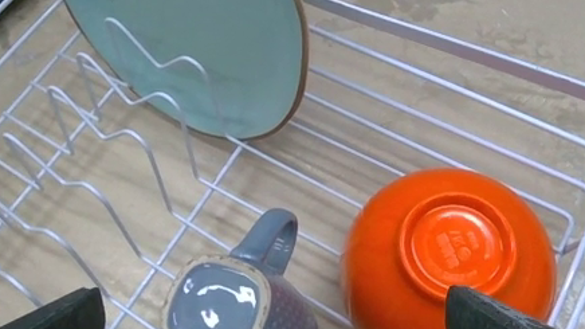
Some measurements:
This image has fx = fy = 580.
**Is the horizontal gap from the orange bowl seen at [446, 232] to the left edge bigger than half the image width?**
Yes

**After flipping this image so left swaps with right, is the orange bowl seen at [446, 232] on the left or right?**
Left

